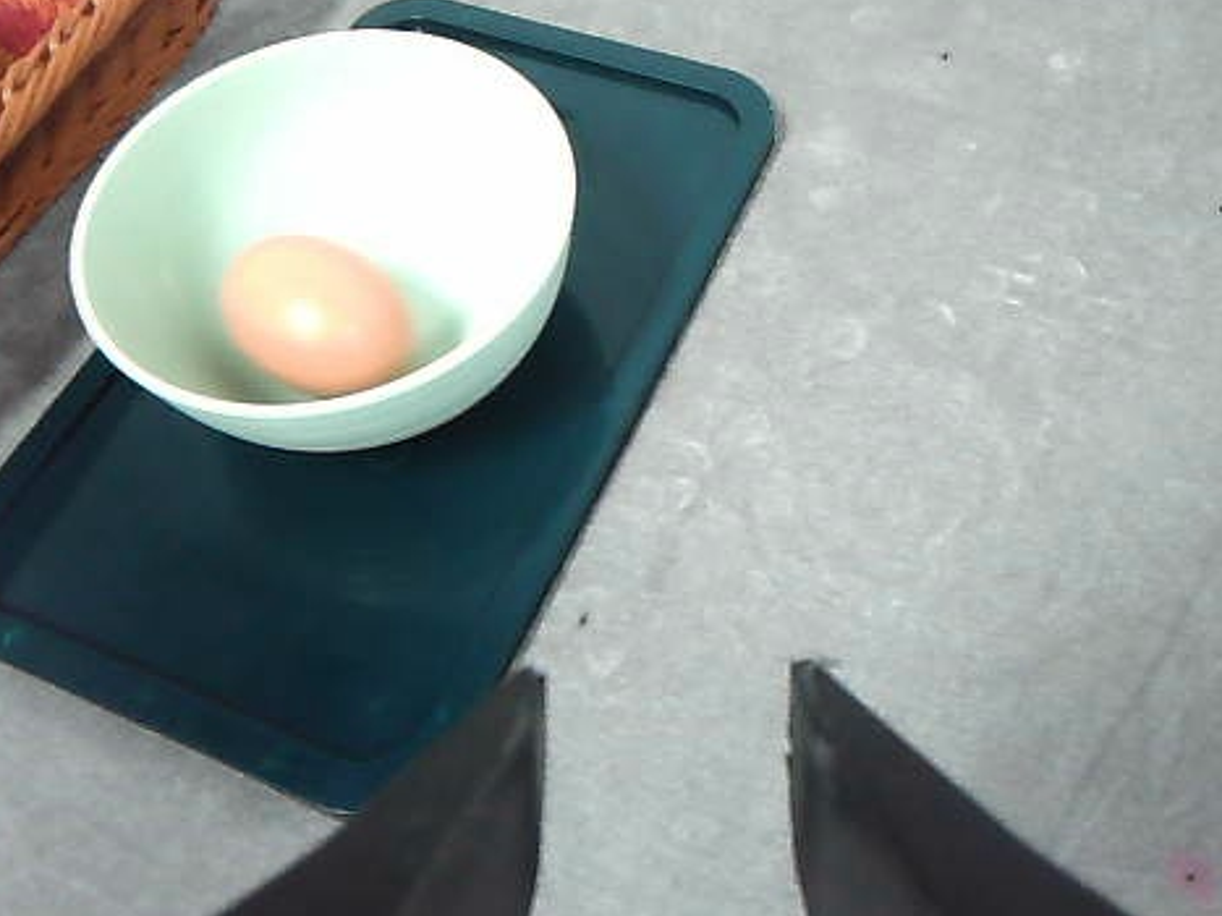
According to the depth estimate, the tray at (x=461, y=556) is 12.8 inches from the camera.
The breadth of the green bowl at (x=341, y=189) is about 5.0 inches.
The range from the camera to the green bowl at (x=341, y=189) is 14.3 inches.
